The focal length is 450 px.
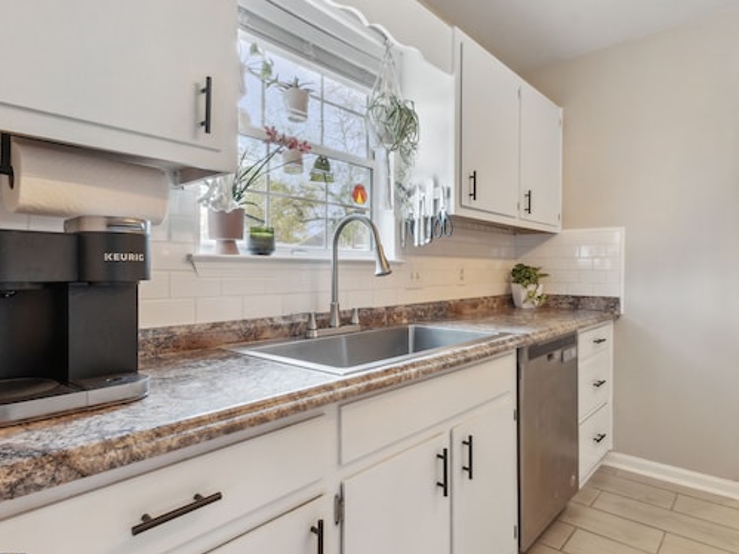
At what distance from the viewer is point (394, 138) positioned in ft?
6.44

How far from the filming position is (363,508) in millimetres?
1090

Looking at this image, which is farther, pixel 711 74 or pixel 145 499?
pixel 711 74

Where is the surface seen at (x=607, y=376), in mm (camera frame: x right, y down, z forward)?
(1406, 588, 2557)

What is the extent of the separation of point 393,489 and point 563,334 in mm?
1133

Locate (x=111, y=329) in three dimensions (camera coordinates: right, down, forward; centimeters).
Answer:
(-49, 10, 92)

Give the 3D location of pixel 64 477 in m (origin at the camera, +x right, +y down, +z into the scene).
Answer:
(-0.40, 0.26, 0.63)

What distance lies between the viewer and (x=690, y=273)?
2.34 m

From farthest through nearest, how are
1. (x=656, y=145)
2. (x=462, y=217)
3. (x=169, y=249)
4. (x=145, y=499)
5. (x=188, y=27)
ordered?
(x=656, y=145), (x=462, y=217), (x=169, y=249), (x=188, y=27), (x=145, y=499)

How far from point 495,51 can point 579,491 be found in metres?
2.59

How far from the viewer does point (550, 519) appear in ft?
6.10

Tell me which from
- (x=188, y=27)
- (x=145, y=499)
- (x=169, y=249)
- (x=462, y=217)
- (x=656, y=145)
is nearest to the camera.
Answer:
(x=145, y=499)

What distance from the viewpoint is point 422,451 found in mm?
1261

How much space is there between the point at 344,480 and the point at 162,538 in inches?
15.8

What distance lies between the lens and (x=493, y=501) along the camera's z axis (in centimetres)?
153

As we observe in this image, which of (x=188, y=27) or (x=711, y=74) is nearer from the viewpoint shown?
(x=188, y=27)

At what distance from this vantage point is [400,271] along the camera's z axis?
215 centimetres

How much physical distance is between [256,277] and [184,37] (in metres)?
0.78

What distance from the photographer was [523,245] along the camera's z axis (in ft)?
9.81

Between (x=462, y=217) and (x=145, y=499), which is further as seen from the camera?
(x=462, y=217)

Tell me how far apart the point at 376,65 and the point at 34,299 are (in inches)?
70.1

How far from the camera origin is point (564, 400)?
194 cm

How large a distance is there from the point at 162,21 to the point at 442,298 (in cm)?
174
